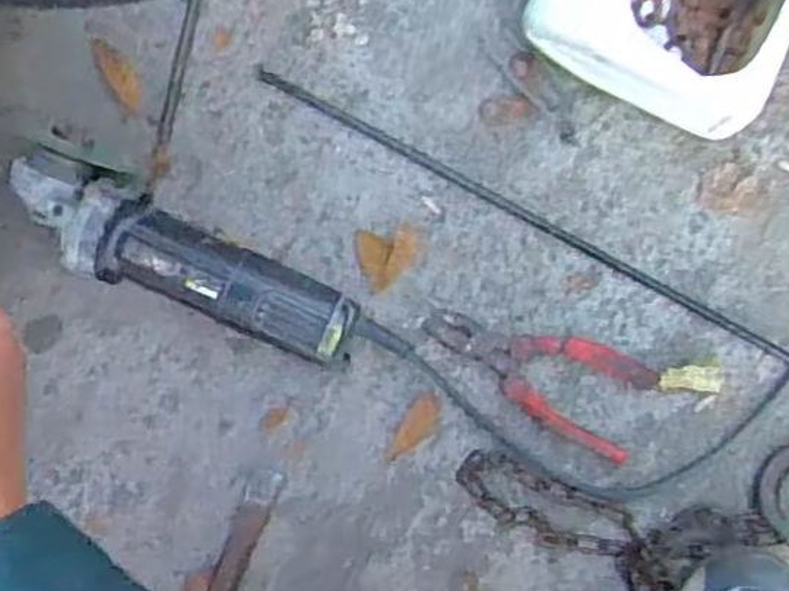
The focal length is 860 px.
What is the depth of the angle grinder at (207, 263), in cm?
63.6
